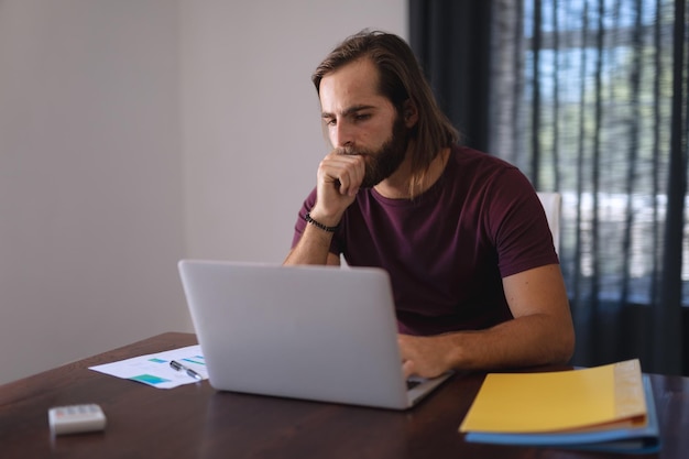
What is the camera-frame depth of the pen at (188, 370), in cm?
144.1
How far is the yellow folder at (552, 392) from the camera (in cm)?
113.7
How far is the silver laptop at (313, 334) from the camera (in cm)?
117.8
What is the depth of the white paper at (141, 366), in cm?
146.5
